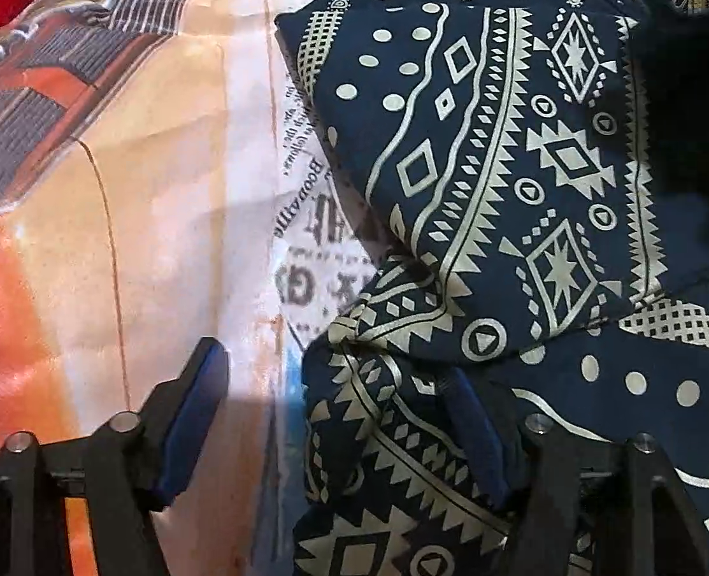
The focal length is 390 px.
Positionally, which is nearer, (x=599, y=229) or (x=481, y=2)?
(x=599, y=229)

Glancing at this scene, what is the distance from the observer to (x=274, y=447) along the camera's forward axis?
0.114 m

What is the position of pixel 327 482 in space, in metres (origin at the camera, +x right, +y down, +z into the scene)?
(-0.007, 0.057, 0.104)

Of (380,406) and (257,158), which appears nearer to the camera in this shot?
(380,406)

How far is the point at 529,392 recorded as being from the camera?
3.87 inches

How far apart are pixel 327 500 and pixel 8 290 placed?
0.109 m

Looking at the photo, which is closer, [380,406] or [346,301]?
[380,406]

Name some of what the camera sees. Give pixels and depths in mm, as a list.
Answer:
- printed bedsheet [44, 218]: 87 mm
- navy hoodie [509, 192]: 122 mm

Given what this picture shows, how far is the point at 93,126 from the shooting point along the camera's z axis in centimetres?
10.2

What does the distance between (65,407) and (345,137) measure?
0.127 meters

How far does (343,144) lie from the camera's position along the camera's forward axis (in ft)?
0.429

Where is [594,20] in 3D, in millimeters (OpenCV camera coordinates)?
(118, -122, 127)

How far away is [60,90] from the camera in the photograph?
0.318 feet

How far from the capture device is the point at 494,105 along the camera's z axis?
13.2 centimetres

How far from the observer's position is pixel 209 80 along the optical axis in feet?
0.451

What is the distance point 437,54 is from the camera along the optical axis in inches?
5.40

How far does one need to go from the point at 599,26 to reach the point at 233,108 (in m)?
0.174

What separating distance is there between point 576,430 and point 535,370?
0.86 inches
